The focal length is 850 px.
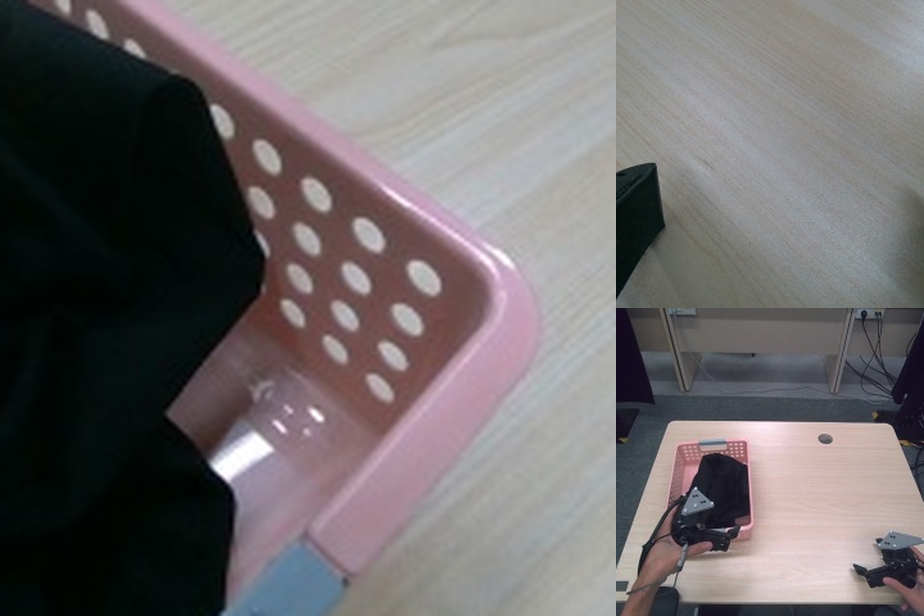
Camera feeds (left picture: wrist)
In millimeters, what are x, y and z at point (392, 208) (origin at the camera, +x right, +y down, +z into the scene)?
(16, -20, 168)

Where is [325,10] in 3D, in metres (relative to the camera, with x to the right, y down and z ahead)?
(0.006, -0.116, 0.322)

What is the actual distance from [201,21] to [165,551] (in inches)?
8.00

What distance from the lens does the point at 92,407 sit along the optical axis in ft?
0.59

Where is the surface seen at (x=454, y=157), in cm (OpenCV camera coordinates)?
(4.9, -5.1, 28.6)

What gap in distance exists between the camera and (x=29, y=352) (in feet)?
0.59

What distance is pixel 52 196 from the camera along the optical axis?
0.21 m

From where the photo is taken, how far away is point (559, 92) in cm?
30.8

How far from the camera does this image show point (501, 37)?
1.057 ft

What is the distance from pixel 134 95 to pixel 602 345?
0.502 feet

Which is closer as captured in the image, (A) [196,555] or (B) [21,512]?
(B) [21,512]

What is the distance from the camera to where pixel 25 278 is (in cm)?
21.2

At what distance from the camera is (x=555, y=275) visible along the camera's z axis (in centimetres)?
26.4

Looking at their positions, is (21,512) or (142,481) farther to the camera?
(142,481)

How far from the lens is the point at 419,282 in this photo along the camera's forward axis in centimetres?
17.6

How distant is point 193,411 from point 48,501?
65 millimetres

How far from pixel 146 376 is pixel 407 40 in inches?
7.32

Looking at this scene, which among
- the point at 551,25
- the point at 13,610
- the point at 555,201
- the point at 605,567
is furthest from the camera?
the point at 551,25

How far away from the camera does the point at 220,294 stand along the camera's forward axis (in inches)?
8.15

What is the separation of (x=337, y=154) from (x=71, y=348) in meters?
0.08

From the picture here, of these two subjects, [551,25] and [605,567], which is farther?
[551,25]

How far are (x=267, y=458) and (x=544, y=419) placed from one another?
78 millimetres

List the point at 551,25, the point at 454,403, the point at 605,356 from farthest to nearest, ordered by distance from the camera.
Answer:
the point at 551,25 → the point at 605,356 → the point at 454,403
